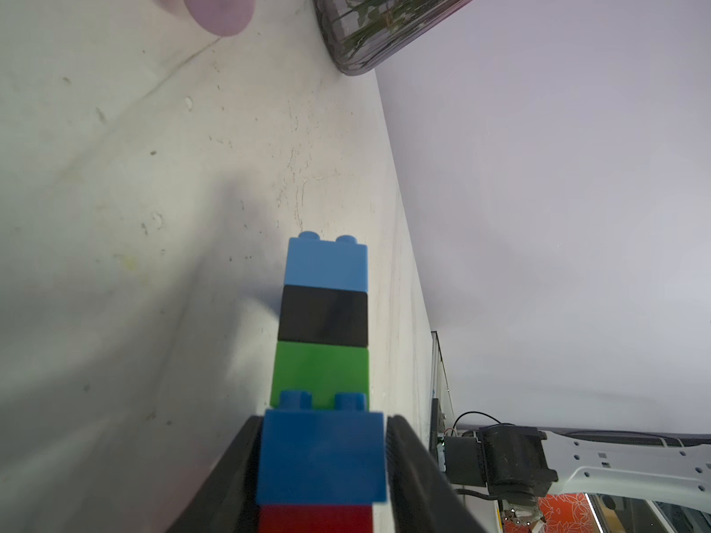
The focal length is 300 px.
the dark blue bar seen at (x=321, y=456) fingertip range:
2.0 centimeters.
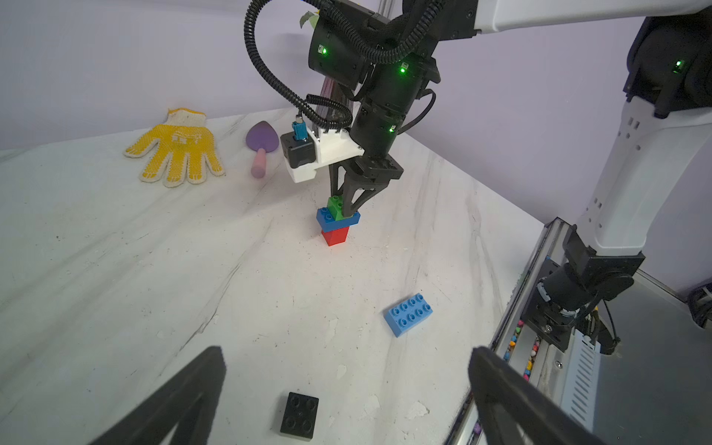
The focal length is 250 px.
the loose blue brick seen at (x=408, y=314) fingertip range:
28.0 centimeters.
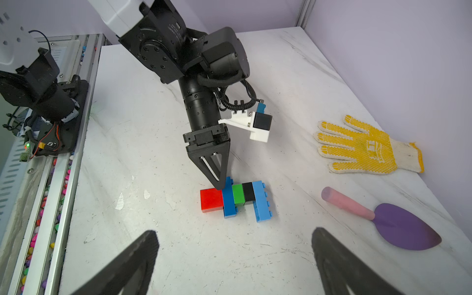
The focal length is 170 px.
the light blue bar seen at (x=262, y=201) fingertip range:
21.1 centimeters.
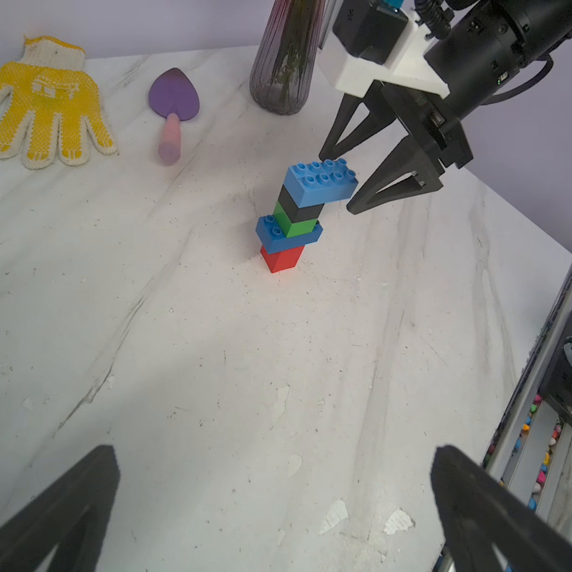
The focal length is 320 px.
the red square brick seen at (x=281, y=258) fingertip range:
26.5 centimeters.
